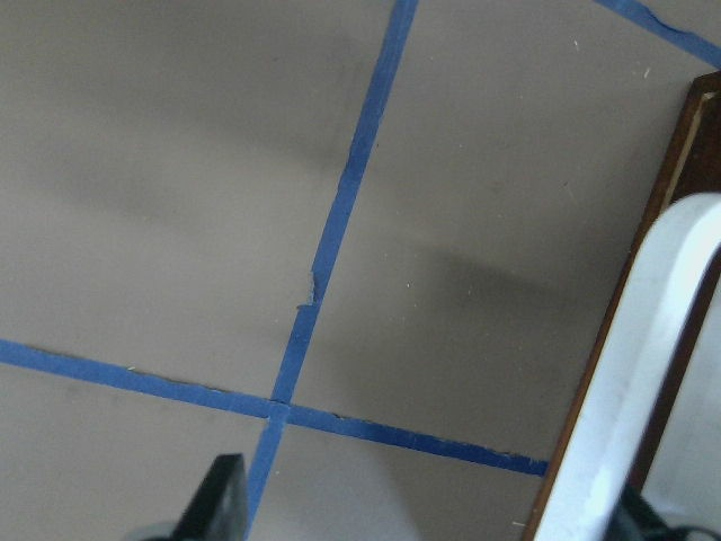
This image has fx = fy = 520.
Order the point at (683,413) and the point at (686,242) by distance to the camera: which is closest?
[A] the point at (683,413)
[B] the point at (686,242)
B
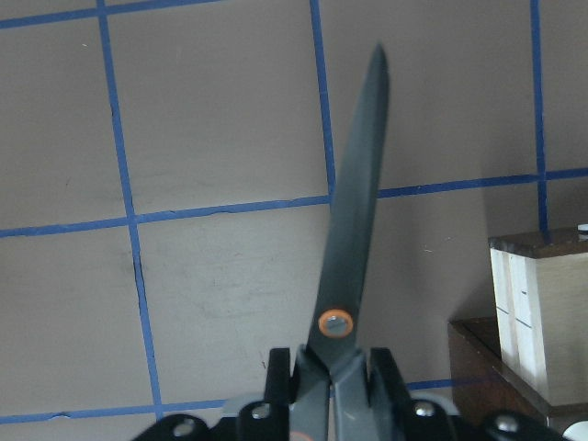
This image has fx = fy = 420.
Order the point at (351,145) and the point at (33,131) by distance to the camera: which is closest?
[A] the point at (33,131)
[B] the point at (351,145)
B
